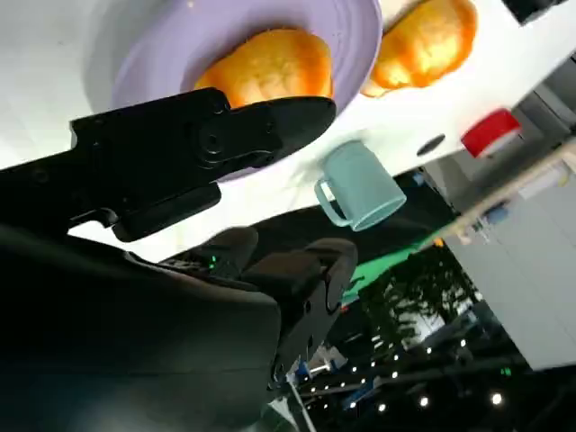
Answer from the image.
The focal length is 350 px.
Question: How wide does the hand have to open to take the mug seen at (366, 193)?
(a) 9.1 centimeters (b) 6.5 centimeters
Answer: a

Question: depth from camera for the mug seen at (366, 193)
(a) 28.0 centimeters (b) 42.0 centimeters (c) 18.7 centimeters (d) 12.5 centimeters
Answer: b

